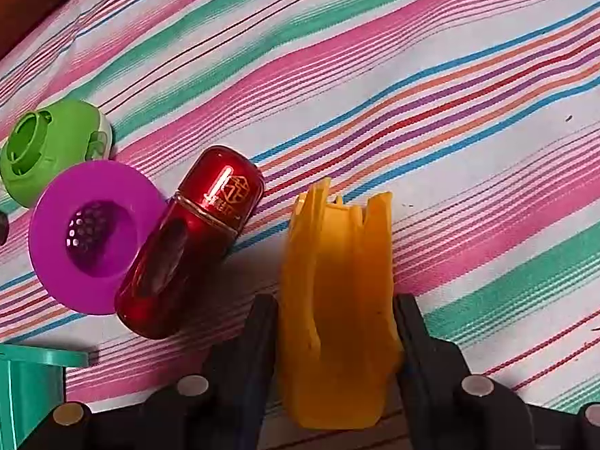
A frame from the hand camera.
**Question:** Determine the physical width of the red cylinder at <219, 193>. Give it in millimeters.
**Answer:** That'd be about 24 millimetres.

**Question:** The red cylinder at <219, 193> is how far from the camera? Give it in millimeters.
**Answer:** 134 millimetres or so.

